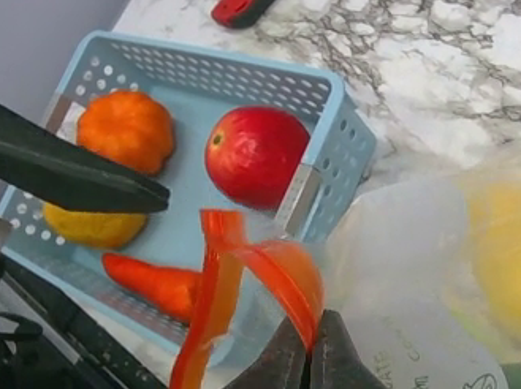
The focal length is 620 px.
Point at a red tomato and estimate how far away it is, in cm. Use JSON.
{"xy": [255, 157], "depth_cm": 43.7}
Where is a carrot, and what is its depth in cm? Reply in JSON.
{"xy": [155, 285], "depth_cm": 48.4}
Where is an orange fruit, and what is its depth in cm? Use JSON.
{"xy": [124, 130], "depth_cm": 52.5}
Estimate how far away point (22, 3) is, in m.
0.66
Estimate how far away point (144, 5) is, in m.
0.67
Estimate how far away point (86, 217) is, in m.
0.52
